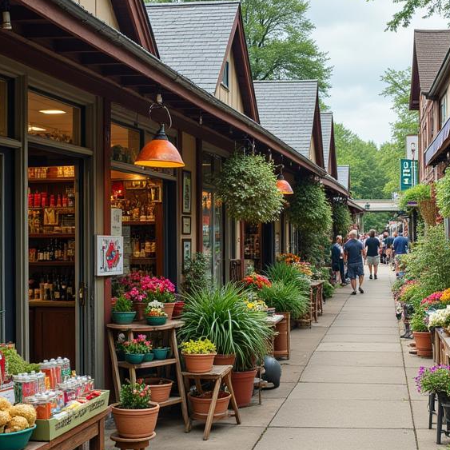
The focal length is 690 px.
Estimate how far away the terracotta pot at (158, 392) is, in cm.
685.5
